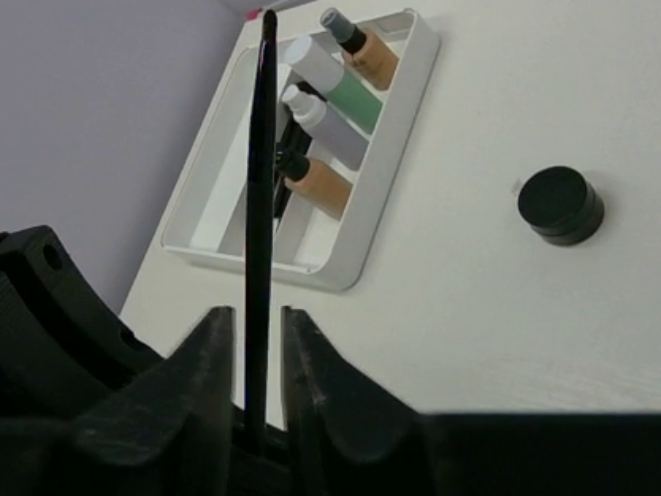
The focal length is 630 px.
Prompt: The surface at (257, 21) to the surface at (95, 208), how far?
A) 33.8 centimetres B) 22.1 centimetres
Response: A)

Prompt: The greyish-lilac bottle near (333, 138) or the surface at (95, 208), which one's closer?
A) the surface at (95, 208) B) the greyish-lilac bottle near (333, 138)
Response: B)

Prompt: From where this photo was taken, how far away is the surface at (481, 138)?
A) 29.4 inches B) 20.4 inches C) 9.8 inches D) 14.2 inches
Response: B)

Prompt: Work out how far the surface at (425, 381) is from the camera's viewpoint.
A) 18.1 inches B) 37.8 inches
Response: A)

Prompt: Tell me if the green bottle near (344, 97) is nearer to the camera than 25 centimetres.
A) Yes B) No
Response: B)

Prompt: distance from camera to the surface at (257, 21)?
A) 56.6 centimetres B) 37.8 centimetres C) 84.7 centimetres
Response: C)

